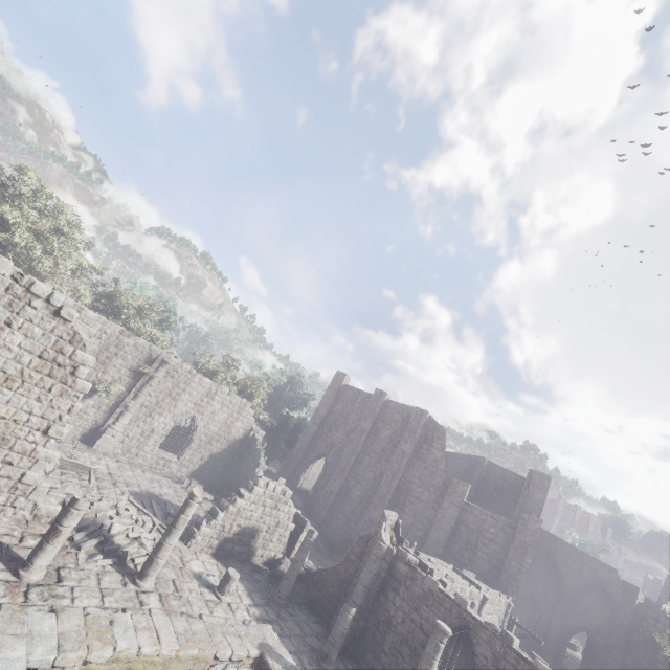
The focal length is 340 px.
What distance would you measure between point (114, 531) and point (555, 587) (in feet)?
113

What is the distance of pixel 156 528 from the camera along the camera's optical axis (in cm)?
1445

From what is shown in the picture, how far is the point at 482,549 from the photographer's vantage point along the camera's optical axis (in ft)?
78.5

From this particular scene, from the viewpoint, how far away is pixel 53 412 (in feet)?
38.0

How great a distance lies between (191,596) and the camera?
12531 mm

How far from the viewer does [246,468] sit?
25734 millimetres

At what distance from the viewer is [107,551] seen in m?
11.9

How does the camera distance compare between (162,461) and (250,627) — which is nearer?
(250,627)

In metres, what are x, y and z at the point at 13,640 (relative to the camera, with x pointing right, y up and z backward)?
(-7.05, -6.69, -7.34)

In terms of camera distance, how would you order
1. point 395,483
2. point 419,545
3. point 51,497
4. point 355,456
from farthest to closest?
point 355,456 > point 395,483 > point 419,545 > point 51,497

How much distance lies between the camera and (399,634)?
14.3 meters

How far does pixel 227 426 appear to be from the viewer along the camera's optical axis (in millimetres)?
26406

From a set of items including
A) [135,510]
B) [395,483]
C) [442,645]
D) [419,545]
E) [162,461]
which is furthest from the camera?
[395,483]

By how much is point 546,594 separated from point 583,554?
464cm

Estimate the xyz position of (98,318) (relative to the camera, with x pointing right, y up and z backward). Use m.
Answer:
(-14.06, 0.97, -19.95)

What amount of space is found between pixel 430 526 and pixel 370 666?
42.7ft

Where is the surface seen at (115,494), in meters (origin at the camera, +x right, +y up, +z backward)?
(-10.82, -7.88, -16.53)

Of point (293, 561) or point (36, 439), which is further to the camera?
point (293, 561)

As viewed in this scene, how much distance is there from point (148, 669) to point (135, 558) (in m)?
4.37

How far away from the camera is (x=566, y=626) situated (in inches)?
1078

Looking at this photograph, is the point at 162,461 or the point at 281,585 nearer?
the point at 281,585

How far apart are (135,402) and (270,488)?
1068 centimetres

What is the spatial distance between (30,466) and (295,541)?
13637 mm
